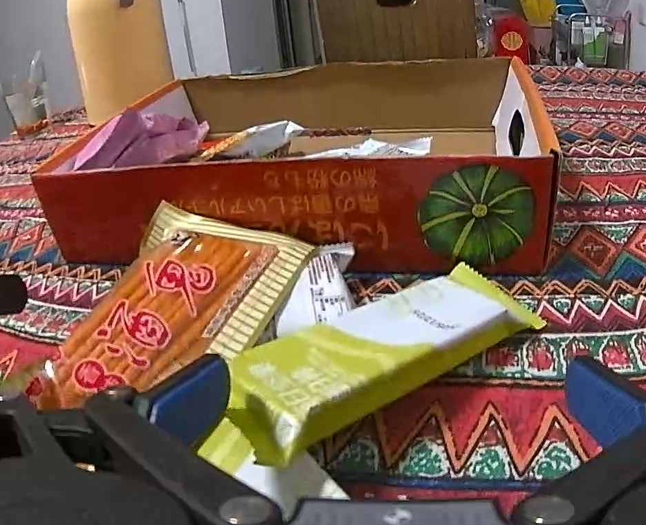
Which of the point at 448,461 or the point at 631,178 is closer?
the point at 448,461

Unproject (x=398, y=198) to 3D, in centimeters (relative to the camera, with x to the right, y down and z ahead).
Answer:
(3.6, -3.1, 24.8)

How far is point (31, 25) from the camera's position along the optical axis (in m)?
2.87

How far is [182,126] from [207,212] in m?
0.13

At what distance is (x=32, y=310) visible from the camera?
0.30m

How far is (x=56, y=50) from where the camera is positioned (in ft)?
9.65

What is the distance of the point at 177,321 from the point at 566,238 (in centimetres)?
22.0

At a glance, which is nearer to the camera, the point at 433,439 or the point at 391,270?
the point at 433,439

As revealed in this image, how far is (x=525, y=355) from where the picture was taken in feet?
0.69

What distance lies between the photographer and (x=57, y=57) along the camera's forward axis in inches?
117.08

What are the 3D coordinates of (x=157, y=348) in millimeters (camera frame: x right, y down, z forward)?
(-68, 35, 202)

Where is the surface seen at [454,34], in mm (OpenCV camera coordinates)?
(300, -545, 1112)

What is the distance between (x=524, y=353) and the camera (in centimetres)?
21.3

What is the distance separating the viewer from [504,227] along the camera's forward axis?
24.4 centimetres

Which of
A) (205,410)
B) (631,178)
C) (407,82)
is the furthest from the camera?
(407,82)

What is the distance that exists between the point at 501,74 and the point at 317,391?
0.35 metres

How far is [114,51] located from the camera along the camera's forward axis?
60.5 cm

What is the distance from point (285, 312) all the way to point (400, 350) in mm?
61

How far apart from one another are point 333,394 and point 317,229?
12.3 centimetres

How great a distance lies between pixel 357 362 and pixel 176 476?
118 mm

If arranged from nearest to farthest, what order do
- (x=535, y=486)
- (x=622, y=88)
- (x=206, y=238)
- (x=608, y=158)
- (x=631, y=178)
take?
1. (x=535, y=486)
2. (x=206, y=238)
3. (x=631, y=178)
4. (x=608, y=158)
5. (x=622, y=88)

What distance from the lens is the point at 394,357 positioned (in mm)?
181
